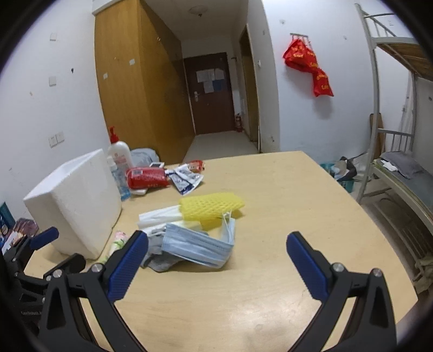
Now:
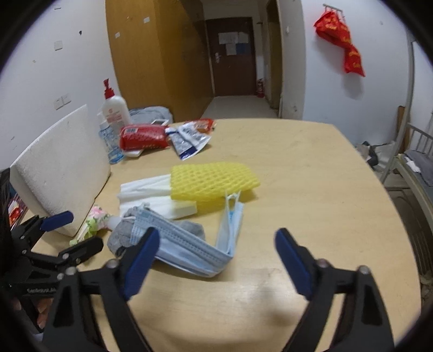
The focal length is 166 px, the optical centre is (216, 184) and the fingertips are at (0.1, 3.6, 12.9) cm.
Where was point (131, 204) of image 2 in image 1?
[150, 228]
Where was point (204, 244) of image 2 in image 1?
[214, 240]
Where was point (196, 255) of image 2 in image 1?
[210, 250]
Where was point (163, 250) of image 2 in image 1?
[187, 250]
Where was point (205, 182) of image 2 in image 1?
[206, 207]
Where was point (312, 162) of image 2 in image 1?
[287, 184]
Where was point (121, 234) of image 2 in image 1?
[151, 245]
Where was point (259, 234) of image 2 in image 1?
[249, 237]
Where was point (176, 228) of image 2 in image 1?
[195, 232]
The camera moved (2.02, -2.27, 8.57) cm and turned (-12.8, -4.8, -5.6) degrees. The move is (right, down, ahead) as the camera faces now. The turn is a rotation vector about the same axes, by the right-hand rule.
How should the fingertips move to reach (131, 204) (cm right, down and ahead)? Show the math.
Match in image 1: (150, 228)
Lens distortion: noticeable, but triangulation still works here
With the camera's turn undone = (150, 228) rotated by (12.8, 4.8, 5.6) degrees = (165, 184)
Parallax in x = 165 − 131 = 34 px
Pixels from centre = 165 − 216 = -51 px
Depth = (focal length × move right − pixels from centre × move ahead) / parallax = (166 × 2.02 − (-51) × 8.57) / 34 = (335.32 − (-437.07)) / 34 = 772.39 / 34 = 22.7 cm
Right of the camera ≈ -12.9 cm
Down from the camera ≈ 3.0 cm
Offset = (right, down, depth) − fingertips = (-12.9, 3.0, 22.7) − (0.1, 3.6, 12.9) = (-13.0, -0.6, 9.8) cm
Would the fingertips close on that exact spot? no
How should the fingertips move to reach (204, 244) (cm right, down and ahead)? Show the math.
Match in image 1: (214, 240)
Lens distortion: small
With the camera's turn undone = (214, 240) rotated by (12.8, 4.8, 5.6) degrees = (224, 201)
Parallax in y = 201 − 244 = -43 px
Pixels from centre = 201 − 184 = 17 px
Depth = (focal length × move down − pixels from centre × move ahead) / parallax = (166 × (-2.27) − 17 × 8.57) / (-43) = (-376.82 − 145.69) / (-43) = -522.51 / (-43) = 12.2 cm
Right of the camera ≈ -1.0 cm
Down from the camera ≈ 4.6 cm
Offset = (right, down, depth) − fingertips = (-1.0, 4.6, 12.2) − (0.1, 3.6, 12.9) = (-1.1, 1.0, -0.7) cm
Would the fingertips close on that exact spot? yes
